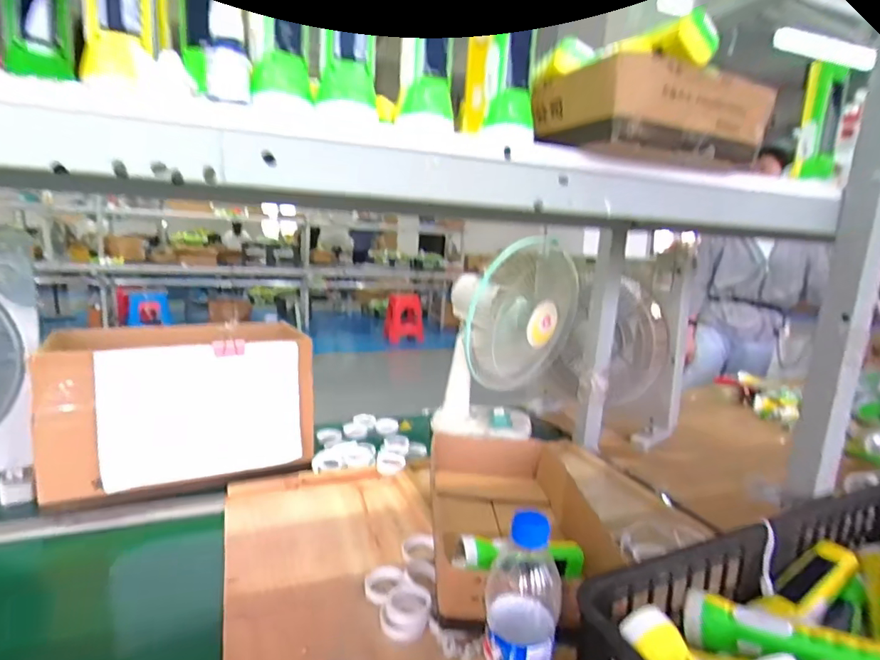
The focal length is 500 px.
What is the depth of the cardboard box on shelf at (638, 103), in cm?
50.5
